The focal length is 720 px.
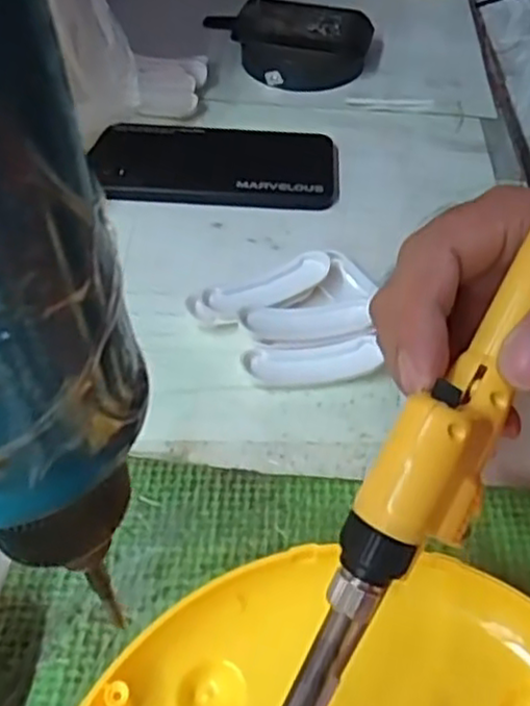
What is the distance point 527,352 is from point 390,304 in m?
0.044

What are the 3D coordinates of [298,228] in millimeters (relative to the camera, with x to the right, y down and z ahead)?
(20, -76, 430)

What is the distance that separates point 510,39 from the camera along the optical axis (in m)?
0.717

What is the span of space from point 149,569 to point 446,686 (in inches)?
4.36

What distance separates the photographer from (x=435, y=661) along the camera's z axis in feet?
0.827

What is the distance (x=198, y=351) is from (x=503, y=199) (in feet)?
0.609

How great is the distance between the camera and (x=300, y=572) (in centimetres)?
26.0

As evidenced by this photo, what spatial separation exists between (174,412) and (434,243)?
172 millimetres

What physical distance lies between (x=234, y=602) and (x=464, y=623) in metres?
0.078

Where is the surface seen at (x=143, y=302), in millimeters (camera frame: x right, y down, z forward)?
(-65, -28, 390)

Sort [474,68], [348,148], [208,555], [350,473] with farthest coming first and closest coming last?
[474,68] → [348,148] → [350,473] → [208,555]

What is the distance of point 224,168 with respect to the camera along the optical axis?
17.83 inches

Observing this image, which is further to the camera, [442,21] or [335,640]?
[442,21]

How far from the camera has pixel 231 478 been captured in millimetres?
308

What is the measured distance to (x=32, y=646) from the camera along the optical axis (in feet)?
0.879

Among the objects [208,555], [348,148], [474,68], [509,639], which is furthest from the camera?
[474,68]

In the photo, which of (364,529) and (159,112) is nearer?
(364,529)

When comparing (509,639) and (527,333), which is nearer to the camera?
(527,333)

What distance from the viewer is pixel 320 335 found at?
1.199ft

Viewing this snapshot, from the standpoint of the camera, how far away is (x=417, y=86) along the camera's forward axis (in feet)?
1.764

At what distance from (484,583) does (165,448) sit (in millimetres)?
148

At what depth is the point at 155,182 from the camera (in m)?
0.443

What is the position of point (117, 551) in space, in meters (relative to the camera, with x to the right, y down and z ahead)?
(-0.055, 0.072, 0.288)
